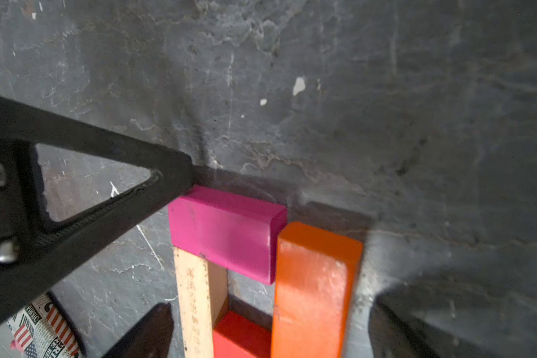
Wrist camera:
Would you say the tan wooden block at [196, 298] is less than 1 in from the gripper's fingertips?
No

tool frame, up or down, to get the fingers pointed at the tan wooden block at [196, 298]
Down

